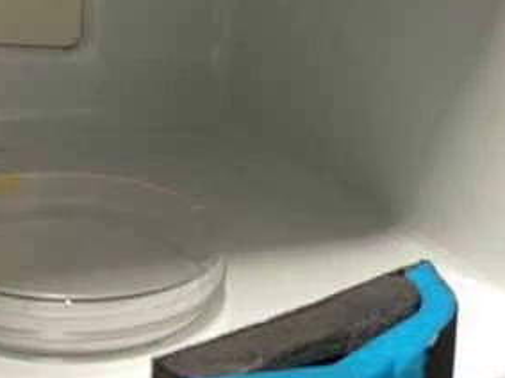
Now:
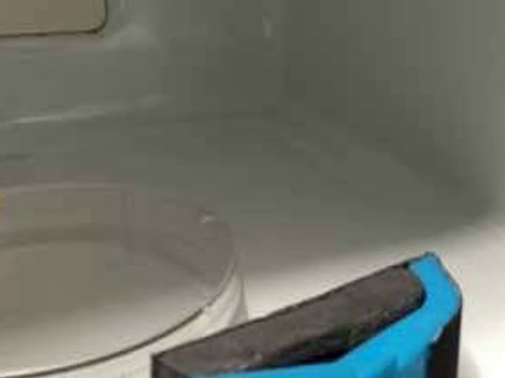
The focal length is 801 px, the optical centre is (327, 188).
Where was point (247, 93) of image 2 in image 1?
[191, 110]
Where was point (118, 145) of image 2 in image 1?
[87, 145]
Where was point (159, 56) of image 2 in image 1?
[122, 72]
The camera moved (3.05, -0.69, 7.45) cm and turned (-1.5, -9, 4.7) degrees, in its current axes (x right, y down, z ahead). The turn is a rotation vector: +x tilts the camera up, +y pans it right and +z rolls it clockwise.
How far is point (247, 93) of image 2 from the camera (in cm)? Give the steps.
Same point in image 1: (191, 110)
Lens distortion: small
With the camera's turn undone = (191, 110) rotated by (1.5, 9, -4.7) degrees = (311, 96)
Parallax in x = 311 - 247 = 64 px
Pixels from centre = 311 - 327 = -16 px
Depth = (focal length × move right - pixels from centre × move ahead) / parallax = (801 × 3.05 - (-16) × 7.45) / 64 = (2443.05 - (-119.2)) / 64 = 2562.25 / 64 = 40.0 cm
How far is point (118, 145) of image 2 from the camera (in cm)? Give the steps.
Same point in image 1: (87, 145)
Lens distortion: small
With the camera's turn undone = (87, 145) rotated by (1.5, 9, -4.7) degrees = (215, 140)
Parallax in x = 215 - 118 = 97 px
Pixels from centre = 215 - 327 = -112 px
Depth = (focal length × move right - pixels from centre × move ahead) / parallax = (801 × 3.05 - (-112) × 7.45) / 97 = (2443.05 - (-834.4)) / 97 = 3277.45 / 97 = 33.8 cm
